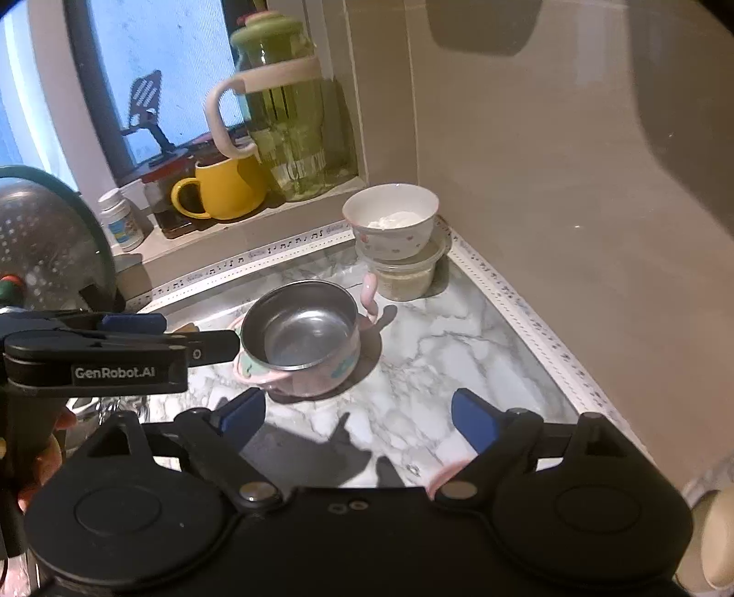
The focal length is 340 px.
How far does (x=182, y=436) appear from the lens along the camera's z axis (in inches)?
2.75

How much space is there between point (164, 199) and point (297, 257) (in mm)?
199

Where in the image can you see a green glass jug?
[285,115]

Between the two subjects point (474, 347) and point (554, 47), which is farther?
point (474, 347)

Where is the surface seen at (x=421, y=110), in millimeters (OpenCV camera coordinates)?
(79, -260, 386)

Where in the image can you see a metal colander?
(46,243)

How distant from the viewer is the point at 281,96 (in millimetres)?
336

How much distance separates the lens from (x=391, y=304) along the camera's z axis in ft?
1.37

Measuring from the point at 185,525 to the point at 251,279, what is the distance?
410 millimetres

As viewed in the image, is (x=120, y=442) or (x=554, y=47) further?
(x=554, y=47)

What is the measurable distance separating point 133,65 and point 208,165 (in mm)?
197

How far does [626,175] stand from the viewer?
171 millimetres

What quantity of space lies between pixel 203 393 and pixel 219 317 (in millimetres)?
118

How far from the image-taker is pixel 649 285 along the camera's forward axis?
183mm

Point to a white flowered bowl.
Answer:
(390,221)

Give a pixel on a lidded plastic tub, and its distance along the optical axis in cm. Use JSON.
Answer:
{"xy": [403, 275], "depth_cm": 38.7}

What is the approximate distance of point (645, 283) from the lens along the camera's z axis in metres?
0.19

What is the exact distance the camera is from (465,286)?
0.42 meters

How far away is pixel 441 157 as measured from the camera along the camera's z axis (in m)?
0.39

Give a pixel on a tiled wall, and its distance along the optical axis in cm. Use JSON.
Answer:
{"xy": [573, 183], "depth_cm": 22.5}

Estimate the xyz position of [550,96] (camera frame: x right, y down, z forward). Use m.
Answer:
(0.152, -0.172, 0.203)

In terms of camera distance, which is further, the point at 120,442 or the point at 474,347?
the point at 474,347

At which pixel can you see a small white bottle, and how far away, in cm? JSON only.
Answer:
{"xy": [122, 223], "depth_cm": 37.8}
